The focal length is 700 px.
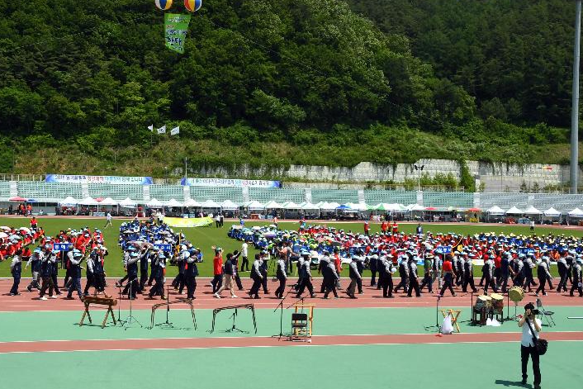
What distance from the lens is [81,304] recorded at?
20249mm

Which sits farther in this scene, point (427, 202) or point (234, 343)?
point (427, 202)

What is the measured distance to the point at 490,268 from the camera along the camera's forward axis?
24.0 meters

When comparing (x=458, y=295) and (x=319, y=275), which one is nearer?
(x=458, y=295)

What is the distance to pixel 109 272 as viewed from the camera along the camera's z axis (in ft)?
92.4

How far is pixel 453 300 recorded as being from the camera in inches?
902

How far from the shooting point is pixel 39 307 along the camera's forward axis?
19672 mm

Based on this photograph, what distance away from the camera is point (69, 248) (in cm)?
2530

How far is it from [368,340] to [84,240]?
17961 millimetres

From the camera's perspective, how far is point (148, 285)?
76.9 feet

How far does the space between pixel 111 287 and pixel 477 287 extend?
13.2m

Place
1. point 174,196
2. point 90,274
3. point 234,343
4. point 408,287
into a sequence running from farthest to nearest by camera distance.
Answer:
point 174,196 > point 408,287 > point 90,274 > point 234,343

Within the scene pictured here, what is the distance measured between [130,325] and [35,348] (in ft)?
9.62

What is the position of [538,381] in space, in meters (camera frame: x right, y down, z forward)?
(4.32, 3.26, 12.28)

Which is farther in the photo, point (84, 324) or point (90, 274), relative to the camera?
point (90, 274)

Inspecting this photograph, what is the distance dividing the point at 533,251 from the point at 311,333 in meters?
15.7

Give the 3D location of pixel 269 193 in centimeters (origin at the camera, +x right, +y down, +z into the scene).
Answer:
(-242, -9, 7744)

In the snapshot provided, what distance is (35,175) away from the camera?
254 ft

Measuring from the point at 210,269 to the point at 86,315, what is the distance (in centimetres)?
1145

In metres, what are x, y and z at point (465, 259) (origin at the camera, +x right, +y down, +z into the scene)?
(6.11, 2.29, 24.68)

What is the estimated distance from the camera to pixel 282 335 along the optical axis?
16.5 metres

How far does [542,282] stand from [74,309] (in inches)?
613

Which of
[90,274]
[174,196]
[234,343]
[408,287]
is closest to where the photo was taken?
[234,343]
